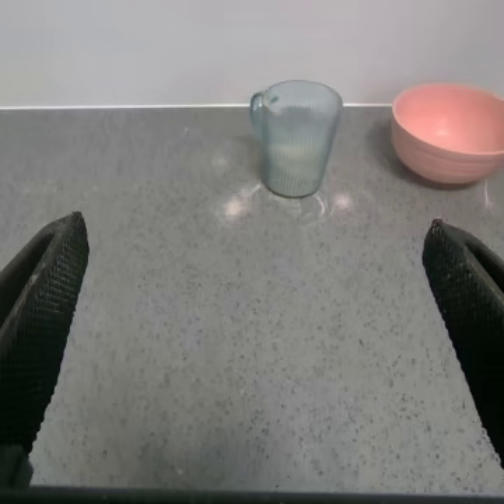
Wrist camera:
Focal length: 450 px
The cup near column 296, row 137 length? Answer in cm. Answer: 12.7 cm
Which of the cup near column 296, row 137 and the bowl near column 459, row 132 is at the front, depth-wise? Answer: The cup
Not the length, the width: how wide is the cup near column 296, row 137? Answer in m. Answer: 0.088 m
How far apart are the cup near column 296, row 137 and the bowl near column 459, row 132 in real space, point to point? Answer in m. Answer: 0.242 m
